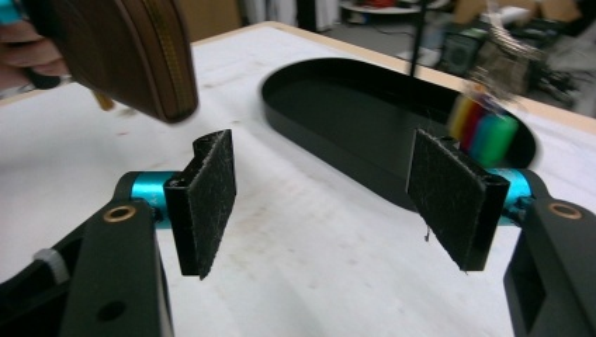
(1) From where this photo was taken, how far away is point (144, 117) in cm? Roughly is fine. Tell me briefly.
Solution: 39 centimeters.
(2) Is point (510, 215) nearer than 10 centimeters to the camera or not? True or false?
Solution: True.
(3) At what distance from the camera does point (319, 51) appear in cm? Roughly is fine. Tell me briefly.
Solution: 52 centimeters or so.
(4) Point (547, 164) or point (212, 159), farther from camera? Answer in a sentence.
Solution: Point (547, 164) is further away.
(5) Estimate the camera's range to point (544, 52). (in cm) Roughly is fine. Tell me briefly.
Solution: 140 centimeters, roughly.
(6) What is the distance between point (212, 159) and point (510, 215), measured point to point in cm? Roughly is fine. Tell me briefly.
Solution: Roughly 8 centimeters.
